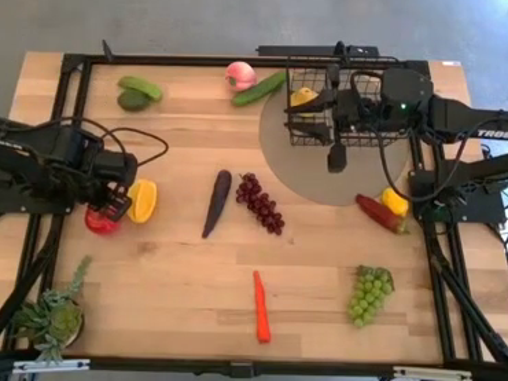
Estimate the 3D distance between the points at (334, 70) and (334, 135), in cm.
11.1
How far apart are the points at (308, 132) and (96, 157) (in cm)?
37.8
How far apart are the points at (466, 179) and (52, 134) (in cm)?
79.2
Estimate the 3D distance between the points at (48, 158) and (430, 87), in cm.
61.3
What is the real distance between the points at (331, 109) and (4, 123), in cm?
54.8
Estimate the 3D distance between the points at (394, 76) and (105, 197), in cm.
58.6
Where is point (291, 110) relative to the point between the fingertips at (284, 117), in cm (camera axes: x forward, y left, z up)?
-0.3, -1.2, 1.2
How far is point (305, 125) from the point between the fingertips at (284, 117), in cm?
4.2
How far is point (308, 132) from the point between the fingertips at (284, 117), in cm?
4.9
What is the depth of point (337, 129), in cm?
74.7
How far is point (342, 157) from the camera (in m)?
0.71
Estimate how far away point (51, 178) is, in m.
0.90
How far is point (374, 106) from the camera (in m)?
0.73
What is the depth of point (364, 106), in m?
0.73
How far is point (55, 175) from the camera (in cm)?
89.7
